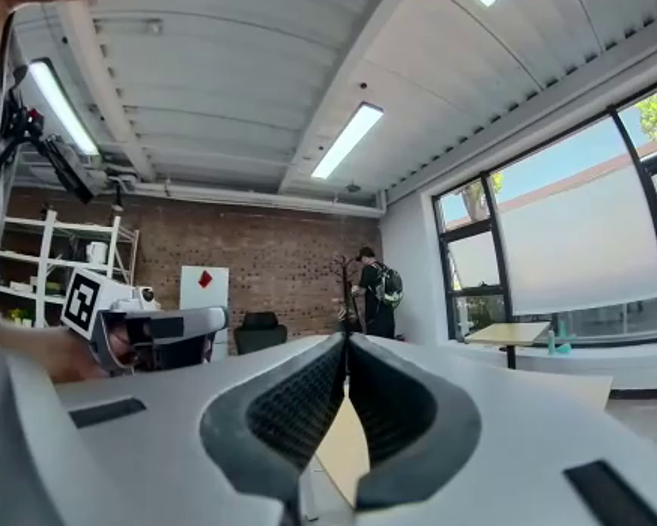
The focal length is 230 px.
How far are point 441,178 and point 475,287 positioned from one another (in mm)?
1598

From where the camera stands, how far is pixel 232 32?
3.313ft

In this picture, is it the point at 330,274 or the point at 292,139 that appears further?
the point at 330,274

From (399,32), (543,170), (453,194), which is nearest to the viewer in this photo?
(399,32)

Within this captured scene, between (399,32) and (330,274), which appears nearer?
(399,32)

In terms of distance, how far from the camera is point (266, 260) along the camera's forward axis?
3327 mm

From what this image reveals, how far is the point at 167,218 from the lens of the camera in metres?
2.827

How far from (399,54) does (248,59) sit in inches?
45.19

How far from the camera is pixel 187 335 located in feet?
0.726

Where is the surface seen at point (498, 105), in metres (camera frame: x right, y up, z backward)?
(1.713, 1.534, -1.577)

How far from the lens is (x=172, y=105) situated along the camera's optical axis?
5.314ft

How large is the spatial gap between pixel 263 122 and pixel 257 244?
1.762m

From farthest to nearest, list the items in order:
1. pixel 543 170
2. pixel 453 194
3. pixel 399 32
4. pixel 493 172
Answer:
1. pixel 453 194
2. pixel 493 172
3. pixel 543 170
4. pixel 399 32

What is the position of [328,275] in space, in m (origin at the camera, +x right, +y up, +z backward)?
(-0.001, -0.207, -3.666)

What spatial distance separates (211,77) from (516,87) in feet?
8.987

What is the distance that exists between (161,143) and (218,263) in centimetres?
171.0

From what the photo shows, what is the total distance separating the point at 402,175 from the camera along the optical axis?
320.2 centimetres

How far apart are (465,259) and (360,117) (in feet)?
7.988

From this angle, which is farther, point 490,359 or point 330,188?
point 330,188

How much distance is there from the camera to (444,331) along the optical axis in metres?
3.013

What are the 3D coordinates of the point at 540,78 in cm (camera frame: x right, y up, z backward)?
(191.1, 158.8, -111.5)

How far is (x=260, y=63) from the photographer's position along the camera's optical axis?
51.36 inches

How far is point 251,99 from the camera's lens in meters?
1.683
